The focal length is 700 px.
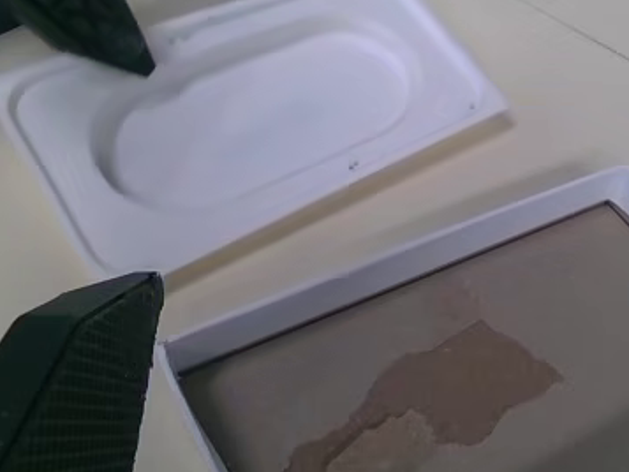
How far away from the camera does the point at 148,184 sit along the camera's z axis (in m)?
0.25

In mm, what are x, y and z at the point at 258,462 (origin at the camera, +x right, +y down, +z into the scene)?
(-15, 61, 187)

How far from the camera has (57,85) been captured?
277 mm

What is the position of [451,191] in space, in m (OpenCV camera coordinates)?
(0.050, -0.016, 0.252)

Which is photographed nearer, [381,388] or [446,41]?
[381,388]

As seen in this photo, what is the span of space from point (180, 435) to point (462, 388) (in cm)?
8.2

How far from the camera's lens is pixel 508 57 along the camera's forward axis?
0.992 feet

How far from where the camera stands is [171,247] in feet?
0.76

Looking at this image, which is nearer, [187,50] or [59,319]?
[59,319]

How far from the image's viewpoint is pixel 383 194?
250mm

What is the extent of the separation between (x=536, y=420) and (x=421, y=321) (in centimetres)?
4.5

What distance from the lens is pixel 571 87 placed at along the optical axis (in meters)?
0.29

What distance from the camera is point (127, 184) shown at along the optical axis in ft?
0.82

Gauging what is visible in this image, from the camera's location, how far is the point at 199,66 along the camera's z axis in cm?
29.1

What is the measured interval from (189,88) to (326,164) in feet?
0.22

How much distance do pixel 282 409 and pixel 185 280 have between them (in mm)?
55

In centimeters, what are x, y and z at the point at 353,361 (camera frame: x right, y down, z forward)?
(1.2, 3.8, 20.7)

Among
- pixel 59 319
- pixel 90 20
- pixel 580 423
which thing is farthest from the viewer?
pixel 90 20

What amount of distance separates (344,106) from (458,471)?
0.15 metres

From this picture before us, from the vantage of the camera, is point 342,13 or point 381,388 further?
point 342,13

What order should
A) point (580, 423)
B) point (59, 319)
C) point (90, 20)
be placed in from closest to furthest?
point (59, 319), point (580, 423), point (90, 20)

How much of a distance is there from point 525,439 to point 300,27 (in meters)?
0.20

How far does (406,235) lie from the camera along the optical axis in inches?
9.41
